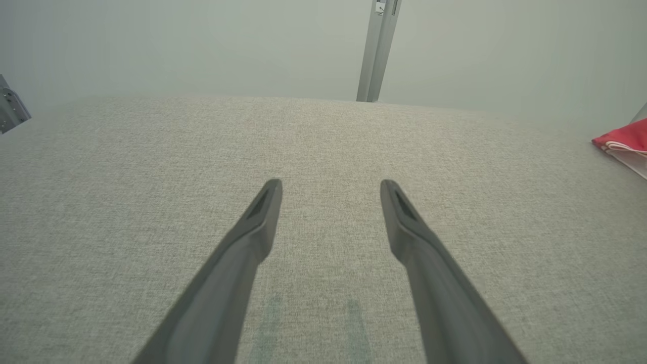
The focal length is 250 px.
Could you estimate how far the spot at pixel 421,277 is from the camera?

Estimated at 7.2 cm.

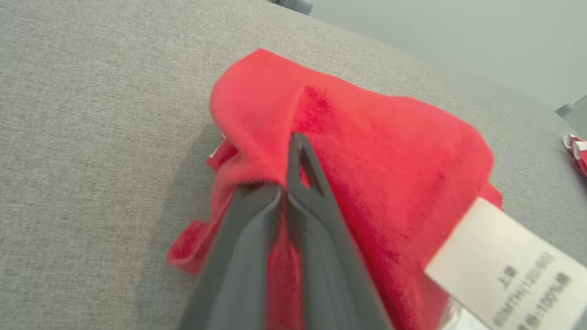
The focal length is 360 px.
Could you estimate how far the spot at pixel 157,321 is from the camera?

Estimated at 17.9 cm.

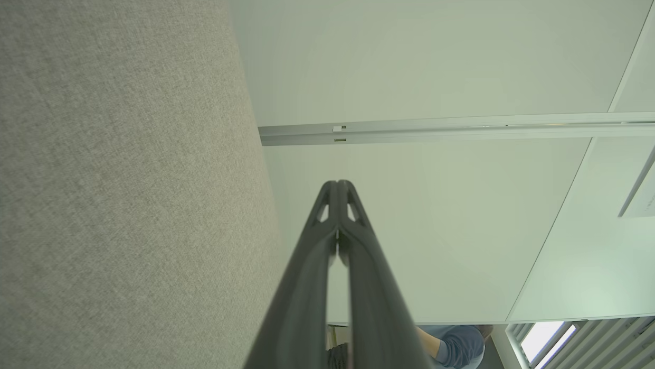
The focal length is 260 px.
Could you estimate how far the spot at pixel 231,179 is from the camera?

Estimated at 30.0 cm.

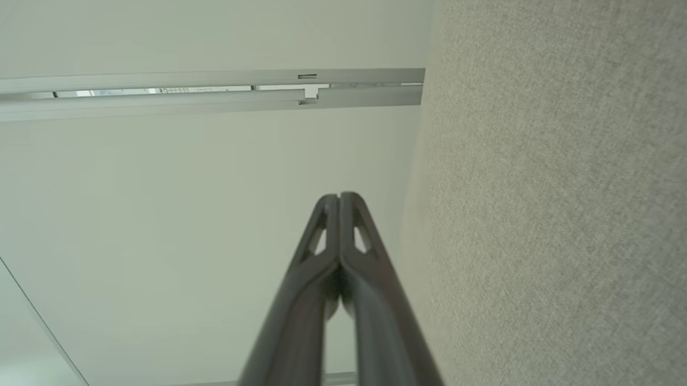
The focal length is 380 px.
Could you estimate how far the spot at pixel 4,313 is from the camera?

Estimated at 86.4 cm.

